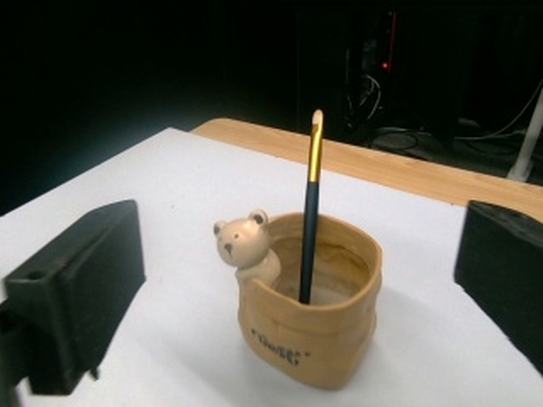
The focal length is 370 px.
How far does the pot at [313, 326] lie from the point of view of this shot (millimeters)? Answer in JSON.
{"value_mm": 176}
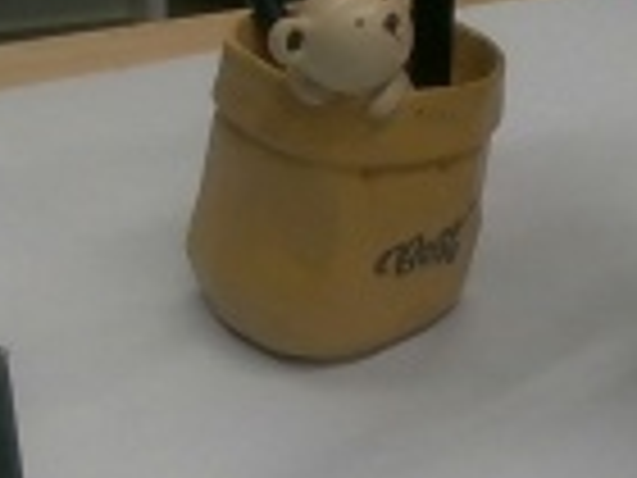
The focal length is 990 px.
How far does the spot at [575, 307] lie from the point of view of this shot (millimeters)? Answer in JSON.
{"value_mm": 311}
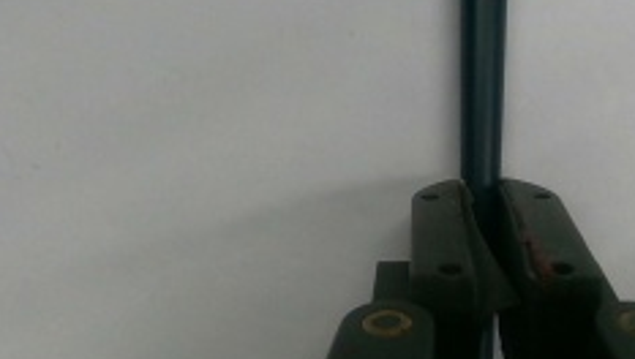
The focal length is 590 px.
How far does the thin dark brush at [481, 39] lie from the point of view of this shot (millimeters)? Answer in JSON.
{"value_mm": 101}
